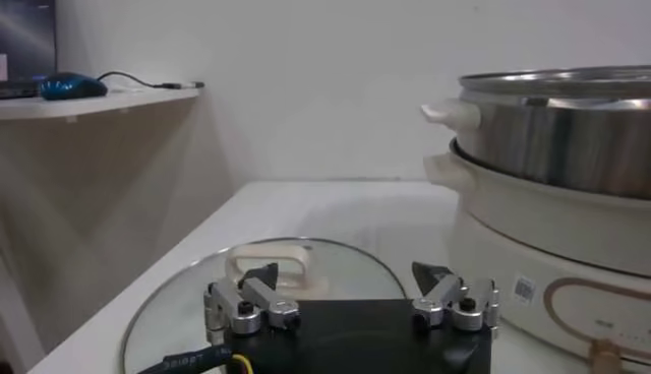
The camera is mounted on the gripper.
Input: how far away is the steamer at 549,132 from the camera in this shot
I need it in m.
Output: That's 0.239 m.
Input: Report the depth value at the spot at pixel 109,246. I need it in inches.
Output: It's roughly 35.2 in from the lens.
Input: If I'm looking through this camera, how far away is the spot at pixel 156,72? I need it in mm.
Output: Its depth is about 720 mm.
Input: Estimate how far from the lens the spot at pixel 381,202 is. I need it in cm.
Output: Its depth is about 61.7 cm.
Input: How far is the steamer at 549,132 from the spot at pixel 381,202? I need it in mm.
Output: Best guess: 389 mm.
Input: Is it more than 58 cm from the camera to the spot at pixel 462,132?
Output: no
